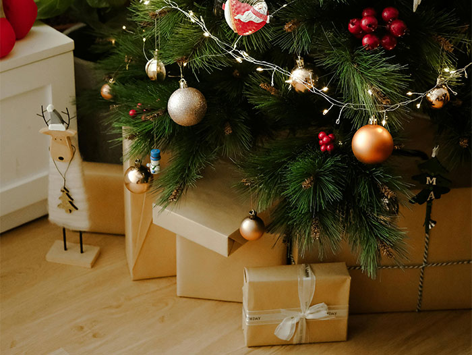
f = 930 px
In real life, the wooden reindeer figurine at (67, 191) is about 1 foot long.
